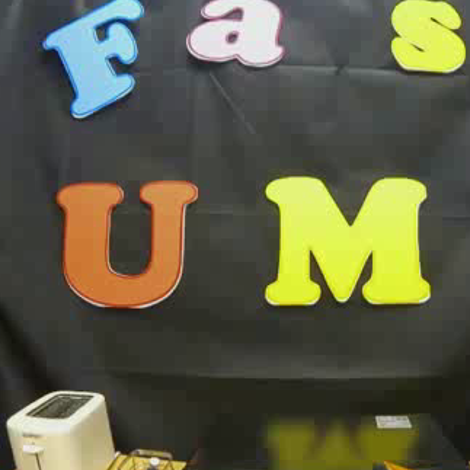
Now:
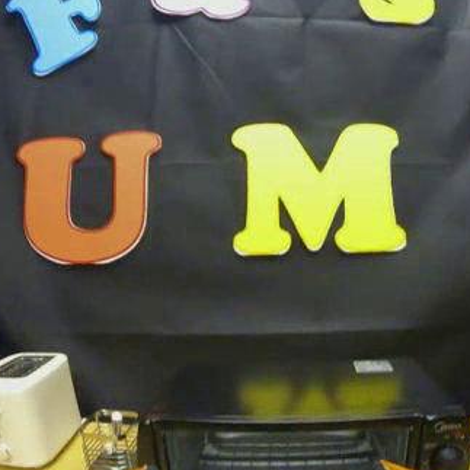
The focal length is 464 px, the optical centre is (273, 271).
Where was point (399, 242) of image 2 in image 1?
[423, 294]
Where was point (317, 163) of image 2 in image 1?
[348, 217]
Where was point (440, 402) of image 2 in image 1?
[451, 456]
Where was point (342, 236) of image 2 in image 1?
[369, 288]
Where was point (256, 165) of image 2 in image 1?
[289, 217]
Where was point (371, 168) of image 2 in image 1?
[399, 222]
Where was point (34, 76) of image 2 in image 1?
[72, 118]
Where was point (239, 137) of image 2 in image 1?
[273, 189]
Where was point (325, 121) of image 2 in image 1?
[356, 174]
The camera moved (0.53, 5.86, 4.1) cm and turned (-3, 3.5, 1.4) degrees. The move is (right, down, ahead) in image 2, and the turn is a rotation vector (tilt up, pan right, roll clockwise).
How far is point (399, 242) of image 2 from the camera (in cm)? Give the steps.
In image 1: (423, 294)
Lens distortion: too large to triangulate
Depth by eye ≈ 85.1 cm
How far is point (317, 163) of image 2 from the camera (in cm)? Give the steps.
In image 1: (348, 217)
Lens distortion: too large to triangulate
Depth by eye ≈ 86.0 cm
